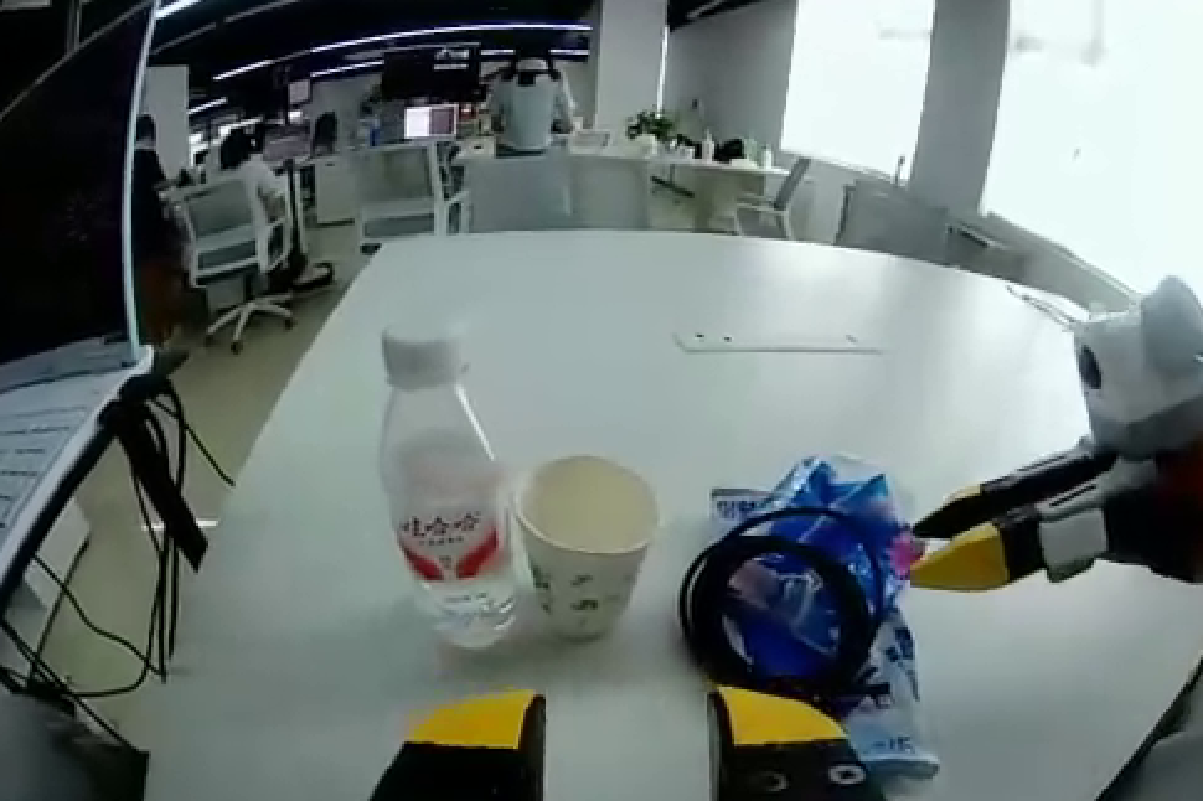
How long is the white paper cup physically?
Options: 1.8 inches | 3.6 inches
3.6 inches
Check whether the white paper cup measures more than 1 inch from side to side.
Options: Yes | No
Yes
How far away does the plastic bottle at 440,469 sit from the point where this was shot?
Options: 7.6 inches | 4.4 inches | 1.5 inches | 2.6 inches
7.6 inches
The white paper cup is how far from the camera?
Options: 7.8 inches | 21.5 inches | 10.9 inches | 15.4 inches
10.9 inches
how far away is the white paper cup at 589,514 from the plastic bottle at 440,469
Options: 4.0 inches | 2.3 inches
4.0 inches
